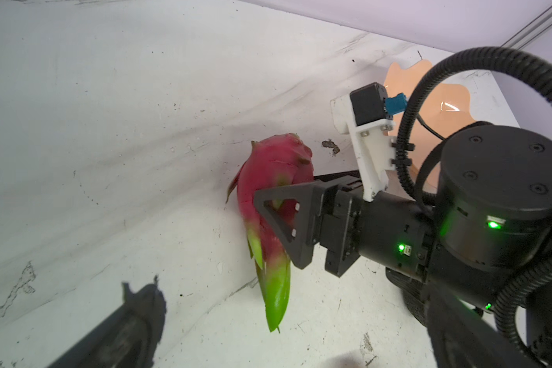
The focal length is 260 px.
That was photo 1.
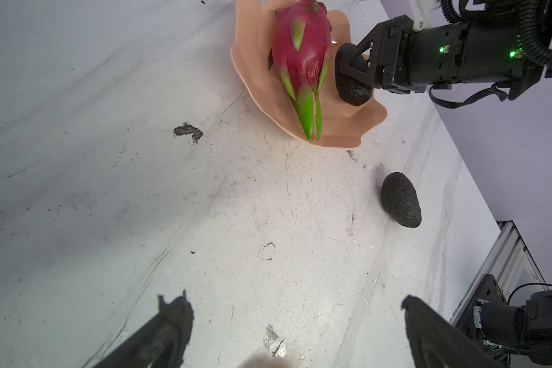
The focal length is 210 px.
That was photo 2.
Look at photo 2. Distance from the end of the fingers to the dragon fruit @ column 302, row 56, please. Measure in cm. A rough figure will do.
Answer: 27 cm.
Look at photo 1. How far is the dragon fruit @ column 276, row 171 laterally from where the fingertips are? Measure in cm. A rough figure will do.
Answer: Something like 2 cm left.
